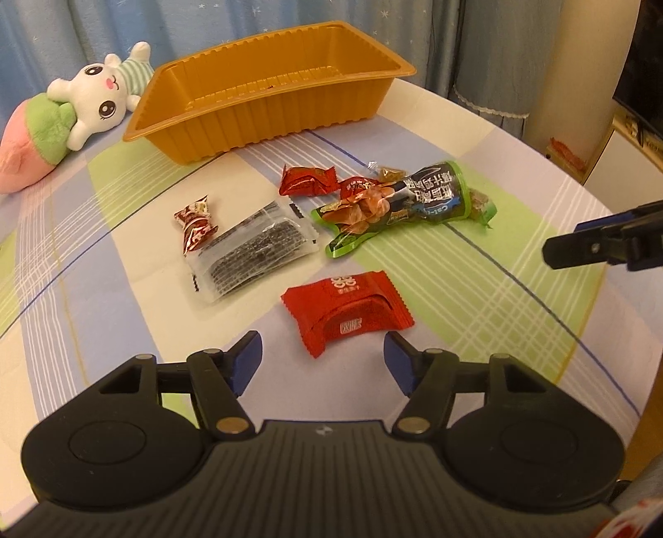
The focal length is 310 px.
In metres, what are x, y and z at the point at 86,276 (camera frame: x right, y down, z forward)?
(-0.215, 0.012, 0.221)

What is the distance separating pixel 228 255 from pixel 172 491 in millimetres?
169

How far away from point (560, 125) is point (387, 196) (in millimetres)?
1514

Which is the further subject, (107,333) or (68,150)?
(68,150)

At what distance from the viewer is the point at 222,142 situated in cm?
27.1

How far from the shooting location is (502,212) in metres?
0.22

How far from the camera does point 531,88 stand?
2.937 ft

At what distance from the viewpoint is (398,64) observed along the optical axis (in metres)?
0.25

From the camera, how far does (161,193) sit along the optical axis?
10.54 inches

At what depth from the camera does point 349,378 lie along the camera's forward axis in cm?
16.8

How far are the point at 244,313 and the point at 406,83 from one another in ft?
1.16

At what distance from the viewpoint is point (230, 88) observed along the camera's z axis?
1.210 ft

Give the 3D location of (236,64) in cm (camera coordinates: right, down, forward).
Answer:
(-11.9, -27.2, 34.8)

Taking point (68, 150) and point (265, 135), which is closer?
point (265, 135)

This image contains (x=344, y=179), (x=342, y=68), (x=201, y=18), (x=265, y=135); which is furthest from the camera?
(x=201, y=18)

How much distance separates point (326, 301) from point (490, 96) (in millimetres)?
1235

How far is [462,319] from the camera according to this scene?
0.18m

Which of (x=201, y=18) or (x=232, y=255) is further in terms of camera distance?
(x=201, y=18)

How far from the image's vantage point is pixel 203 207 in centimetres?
23.6

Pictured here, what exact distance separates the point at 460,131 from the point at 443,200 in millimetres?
142

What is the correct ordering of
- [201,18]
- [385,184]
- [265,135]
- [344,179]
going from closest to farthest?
[385,184] < [344,179] < [265,135] < [201,18]

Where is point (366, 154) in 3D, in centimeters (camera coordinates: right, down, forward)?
(4.0, -10.0, 27.2)

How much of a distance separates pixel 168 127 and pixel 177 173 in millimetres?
62
